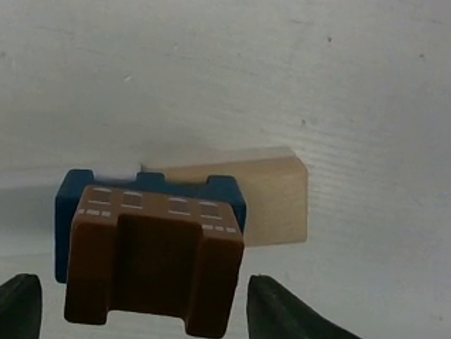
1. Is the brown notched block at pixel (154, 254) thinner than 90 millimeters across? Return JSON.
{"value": true}
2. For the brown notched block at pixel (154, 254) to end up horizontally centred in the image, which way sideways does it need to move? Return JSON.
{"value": "right"}
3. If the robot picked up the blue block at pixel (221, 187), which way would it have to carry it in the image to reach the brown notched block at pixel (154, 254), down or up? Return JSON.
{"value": "down"}
